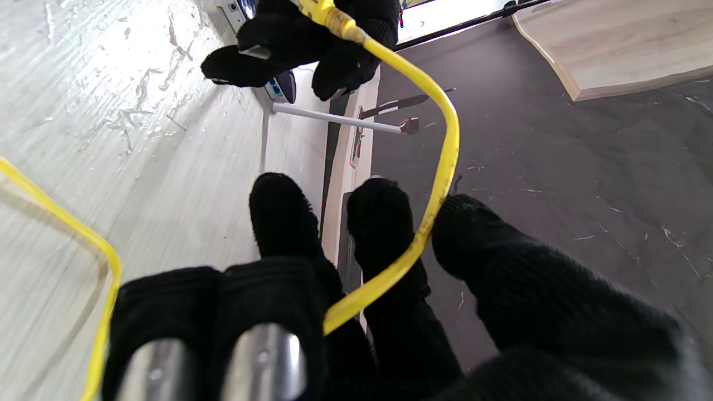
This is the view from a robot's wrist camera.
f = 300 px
I'm wondering how far the surface at column 23, row 39 is from the surface at column 701, row 188. Use centimetres. No need to be exact. Spell it out. Seventy-eight centimetres.
Is the surface at column 290, row 164 located more distant from the camera compared to the surface at column 60, row 138? Yes.
Tell me how much more distant the surface at column 701, row 188 is than the surface at column 104, row 238. Use centimetres. No need to be exact. Spell it out. Twenty-six centimetres.
10 centimetres: is the surface at column 23, row 39 farther than that from the camera? Yes.
Depth to the surface at column 670, row 281, please. Use centimetres. No need to be exact. Spell it out. Forty centimetres.
From this vantage point, how far off is the surface at column 582, row 131 in centimetres? No need to be exact. Spell it out. Fifty-eight centimetres.
How far are the surface at column 60, row 138 and the surface at column 104, row 238 from each other in centimetres? No need to be exact. Spell it out. Six centimetres.
